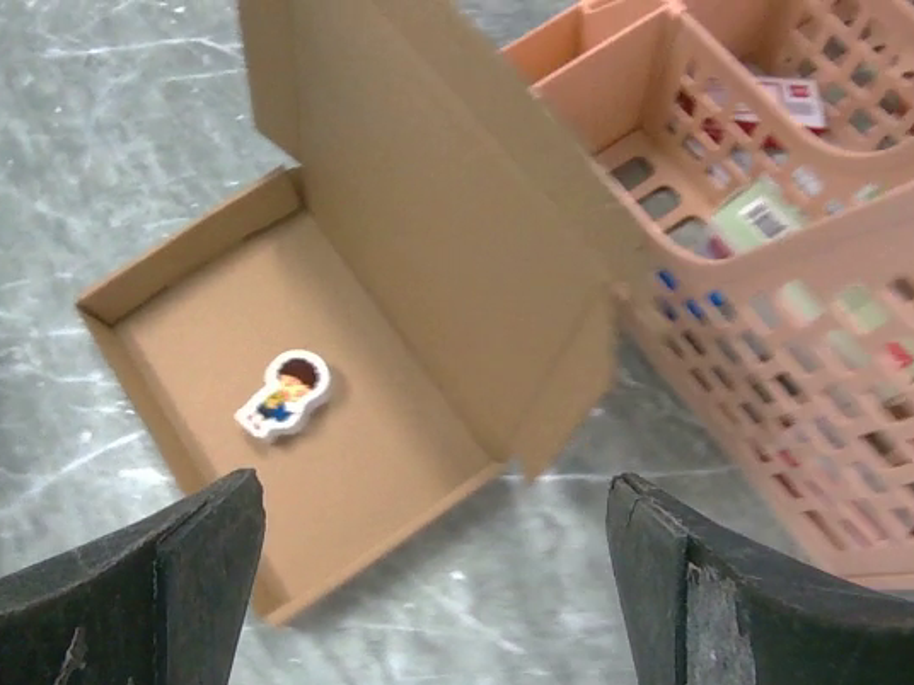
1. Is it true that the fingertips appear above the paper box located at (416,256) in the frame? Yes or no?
No
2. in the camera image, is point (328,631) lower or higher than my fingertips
Lower
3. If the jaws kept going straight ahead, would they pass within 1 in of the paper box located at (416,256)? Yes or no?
No
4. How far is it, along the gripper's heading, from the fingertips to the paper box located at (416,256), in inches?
6.2 in
